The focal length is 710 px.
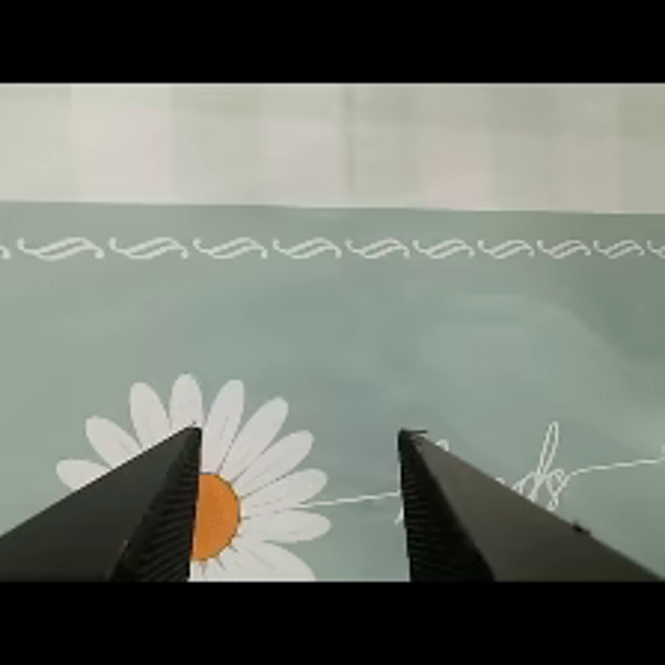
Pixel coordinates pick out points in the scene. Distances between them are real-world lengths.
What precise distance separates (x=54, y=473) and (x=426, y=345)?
172mm

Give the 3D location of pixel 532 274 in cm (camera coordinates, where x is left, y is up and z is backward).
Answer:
(-11.2, 3.5, -35.7)

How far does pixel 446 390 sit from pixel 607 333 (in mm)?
100

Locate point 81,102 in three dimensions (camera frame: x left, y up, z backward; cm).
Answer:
(9.1, 9.7, -28.5)

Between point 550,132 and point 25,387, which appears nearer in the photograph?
point 25,387

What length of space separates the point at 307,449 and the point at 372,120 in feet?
0.503

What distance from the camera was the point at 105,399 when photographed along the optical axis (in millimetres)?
286

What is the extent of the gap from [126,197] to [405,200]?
12.7 centimetres

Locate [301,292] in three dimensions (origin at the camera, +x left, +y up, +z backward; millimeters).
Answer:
(4, 23, -315)

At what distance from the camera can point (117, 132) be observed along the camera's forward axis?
290 millimetres

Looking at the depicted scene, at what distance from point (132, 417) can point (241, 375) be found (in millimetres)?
49

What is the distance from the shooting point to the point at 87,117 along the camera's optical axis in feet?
0.937

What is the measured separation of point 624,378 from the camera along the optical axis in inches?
14.75

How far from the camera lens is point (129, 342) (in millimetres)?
290

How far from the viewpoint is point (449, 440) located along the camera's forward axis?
33.9cm

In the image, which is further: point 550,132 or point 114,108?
point 550,132

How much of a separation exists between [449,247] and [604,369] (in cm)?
10.9

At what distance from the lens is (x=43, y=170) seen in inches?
11.01

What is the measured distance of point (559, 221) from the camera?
1.189 feet

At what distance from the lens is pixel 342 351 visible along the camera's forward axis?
32.1cm
